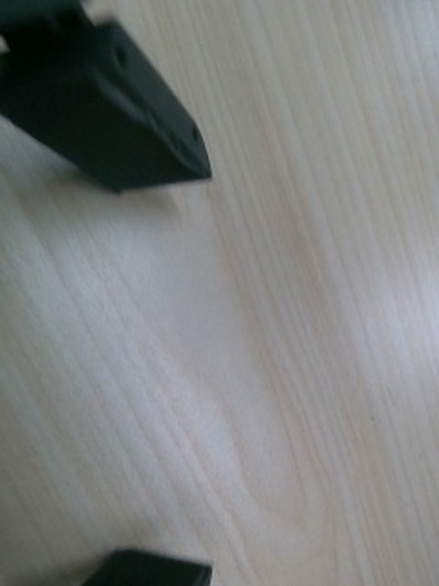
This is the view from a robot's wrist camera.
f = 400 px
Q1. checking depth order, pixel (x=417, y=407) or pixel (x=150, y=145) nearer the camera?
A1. Pixel (x=150, y=145) is closest.

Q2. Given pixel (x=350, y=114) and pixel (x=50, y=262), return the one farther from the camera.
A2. Pixel (x=350, y=114) is more distant.

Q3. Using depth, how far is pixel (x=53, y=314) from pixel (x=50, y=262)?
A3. Straight line: 0.012 m.

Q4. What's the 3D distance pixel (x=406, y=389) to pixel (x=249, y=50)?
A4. Straight line: 0.123 m.

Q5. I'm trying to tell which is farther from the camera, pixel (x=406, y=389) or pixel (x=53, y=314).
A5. The more distant is pixel (x=406, y=389).

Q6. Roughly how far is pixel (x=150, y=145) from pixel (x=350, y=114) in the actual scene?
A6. Around 0.093 m.

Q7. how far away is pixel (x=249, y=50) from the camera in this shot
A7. It's 0.122 m away.

